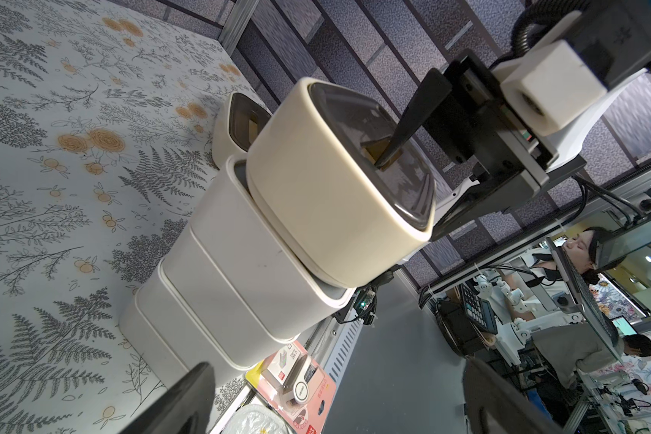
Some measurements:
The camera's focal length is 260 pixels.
What is the top tissue box seen at (322, 205)'s position relative to the fingertips, in the tool frame?
[A] left: 0.7 centimeters, up: 3.6 centimeters, forward: 6.4 centimeters
[B] left: 0.7 centimeters, down: 3.6 centimeters, forward: 6.4 centimeters
A
